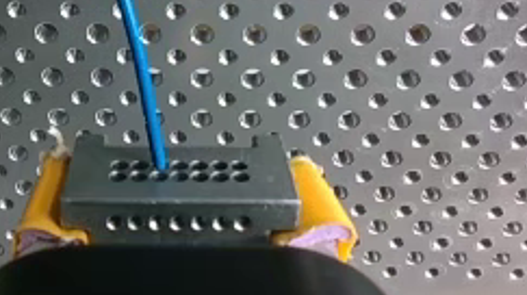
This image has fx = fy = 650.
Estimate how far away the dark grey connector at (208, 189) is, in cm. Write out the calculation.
Real size ≈ 4.1 cm
Endpoints: (61, 189), (296, 189)
Apparent size = 296 - 61 = 235 px
Distance from the camera = focal length * real size / apparent size = 650 * 4.1 / 235 = 11.3 cm
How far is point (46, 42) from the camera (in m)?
0.253
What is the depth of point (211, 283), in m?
0.080
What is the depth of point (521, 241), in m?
0.300
